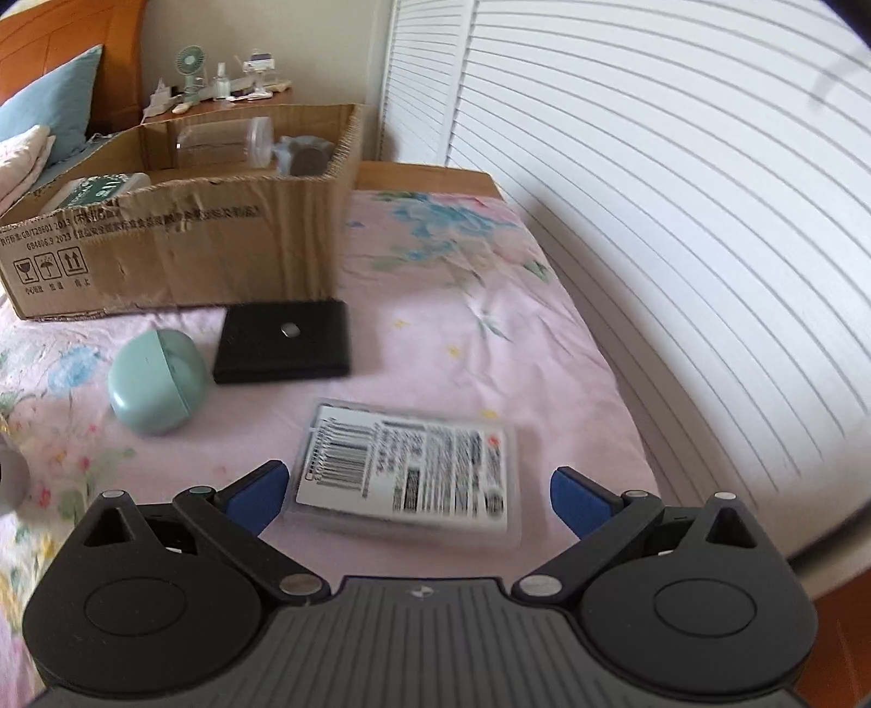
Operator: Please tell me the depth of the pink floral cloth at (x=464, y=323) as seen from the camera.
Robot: 222 mm
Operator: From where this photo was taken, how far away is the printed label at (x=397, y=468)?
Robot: 160 mm
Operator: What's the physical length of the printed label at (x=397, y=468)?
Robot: 83 mm
